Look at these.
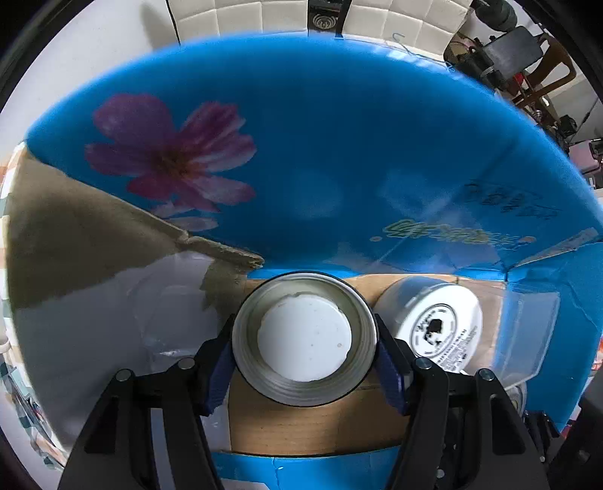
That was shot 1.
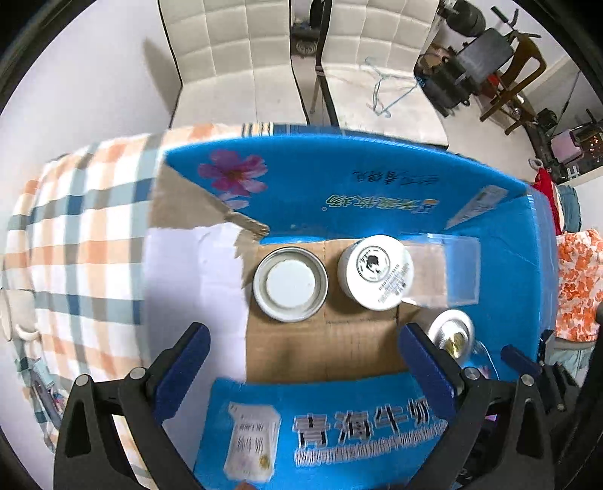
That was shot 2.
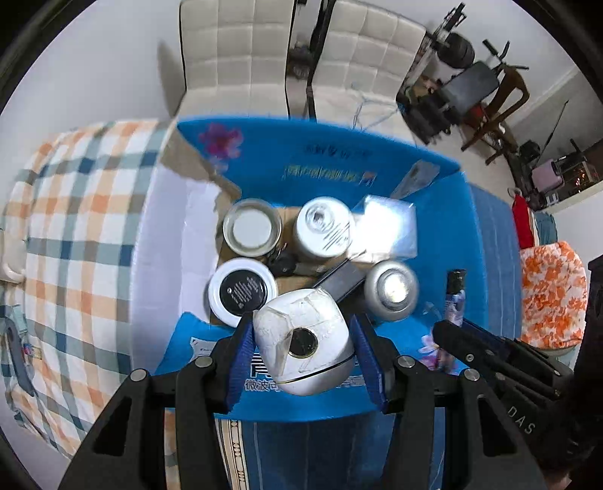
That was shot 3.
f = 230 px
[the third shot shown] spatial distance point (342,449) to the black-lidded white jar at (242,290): 26.1 centimetres
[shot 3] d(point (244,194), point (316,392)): 23.2 centimetres
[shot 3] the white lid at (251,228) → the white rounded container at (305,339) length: 17.3 centimetres
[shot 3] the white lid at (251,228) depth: 24.7 centimetres
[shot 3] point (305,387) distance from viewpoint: 9.8 centimetres
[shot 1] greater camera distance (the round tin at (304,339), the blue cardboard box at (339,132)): the round tin
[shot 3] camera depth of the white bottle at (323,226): 25.1 centimetres
